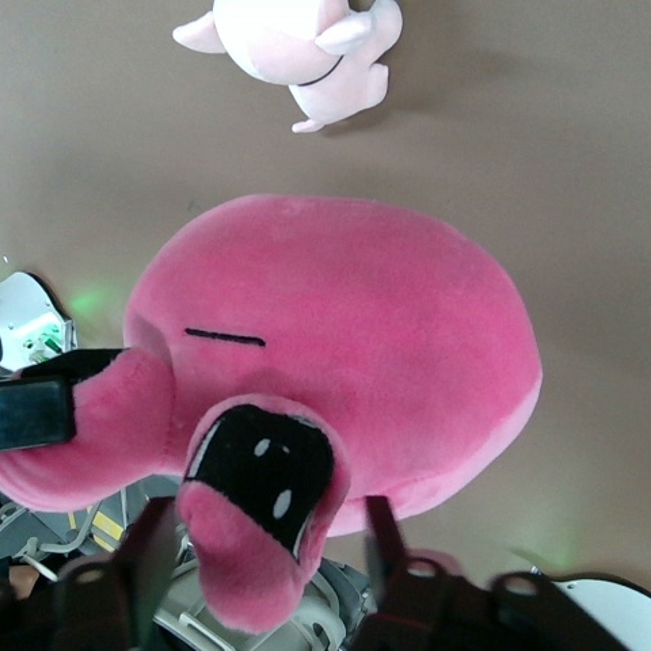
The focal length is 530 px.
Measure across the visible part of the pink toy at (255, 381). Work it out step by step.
Actual size ≈ 13.2 cm
Edges: (139, 282), (411, 513)
Size in the image = √((411 - 139)² + (513 - 282)²) = 357 px
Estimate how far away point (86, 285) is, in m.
0.924
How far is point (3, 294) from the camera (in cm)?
94.2
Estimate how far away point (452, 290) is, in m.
0.183
